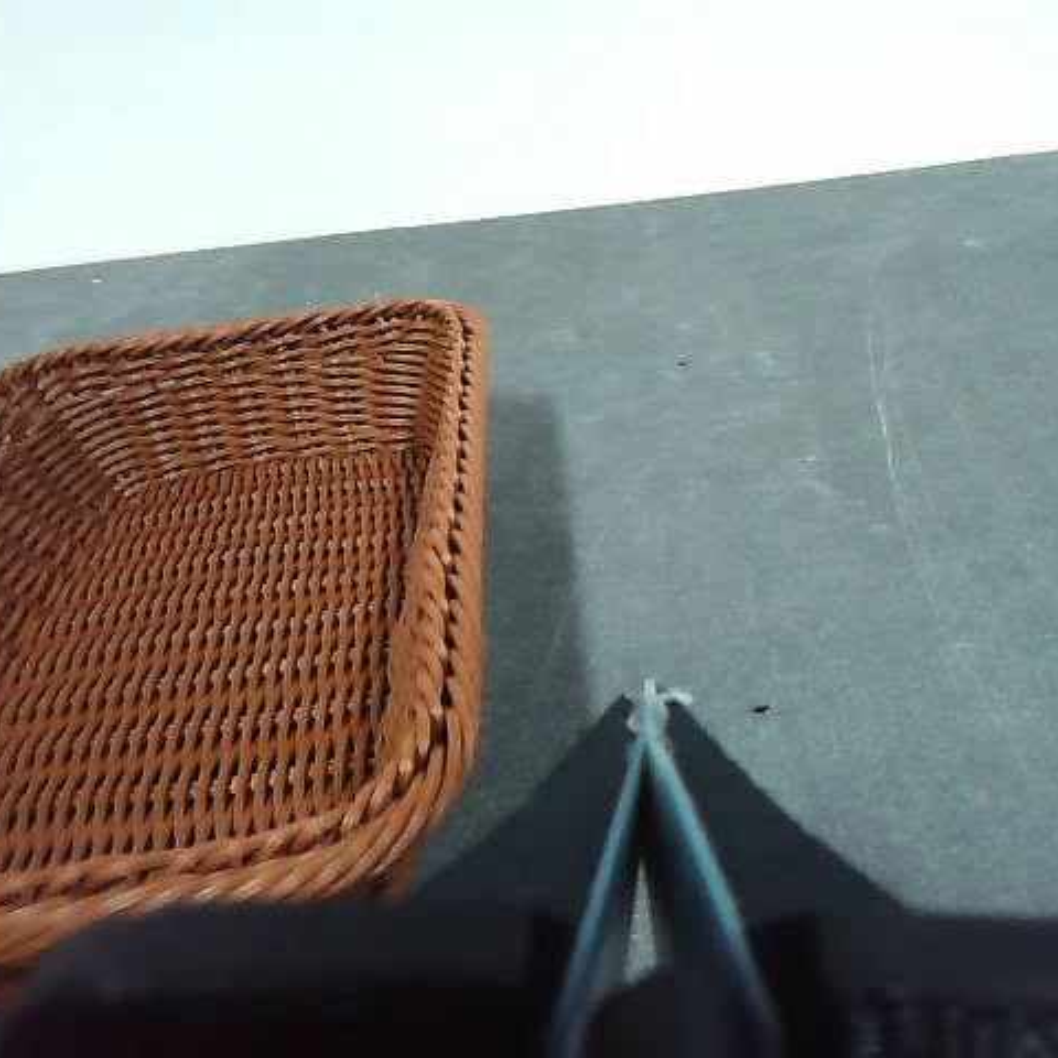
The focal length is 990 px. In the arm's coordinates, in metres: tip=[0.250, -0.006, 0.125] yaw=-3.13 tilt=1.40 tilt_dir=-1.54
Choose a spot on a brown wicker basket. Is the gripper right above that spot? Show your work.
Brown wicker basket: at (210, 530)
Spot straight below the gripper: below the image
Error right in the image ≈ -0.175 m
Error up in the image ≈ 0.220 m
Image right, in the arm's axes = (cos(yaw), sin(yaw)) = (cos(-3.13), sin(-3.13)) = (-1.000, -0.012)
Image up, in the arm's axes = (-sin(yaw), cos(yaw)) = (0.012, -1.000)
Move = error right * image right + error up * image up = -0.175 * (-1.000, -0.012) + 0.220 * (0.012, -1.000) = (0.178, -0.218) m
Goal = tip + move = (0.250, -0.006) + (0.178, -0.218) = (0.428, -0.224) m
Length of the move = sqrt(0.178^2 + (-0.218)^2) = 0.281 m
Lined up (within 0.02 m)? 0.281 >= 0.02, so no
